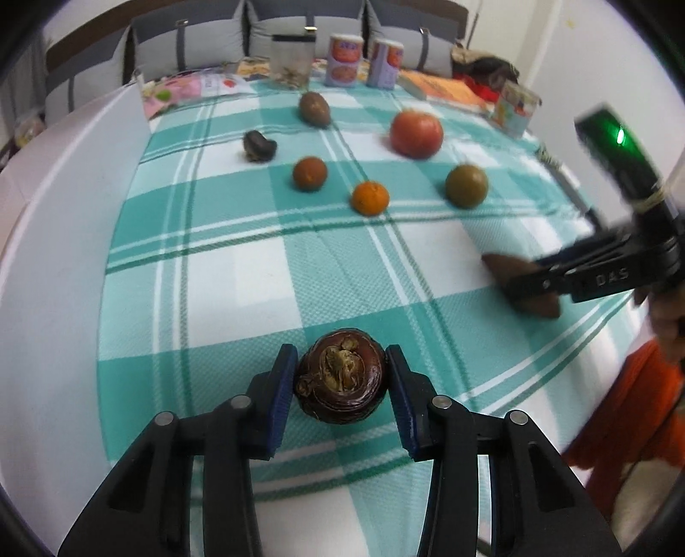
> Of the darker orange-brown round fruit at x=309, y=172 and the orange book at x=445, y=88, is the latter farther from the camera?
yep
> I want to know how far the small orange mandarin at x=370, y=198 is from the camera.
21.1 centimeters
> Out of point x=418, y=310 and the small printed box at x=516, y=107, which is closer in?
point x=418, y=310
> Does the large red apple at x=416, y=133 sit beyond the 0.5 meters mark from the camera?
nope
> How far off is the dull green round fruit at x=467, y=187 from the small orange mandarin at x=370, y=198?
10.7 centimeters
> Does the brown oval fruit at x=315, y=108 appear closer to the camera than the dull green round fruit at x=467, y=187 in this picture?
nope
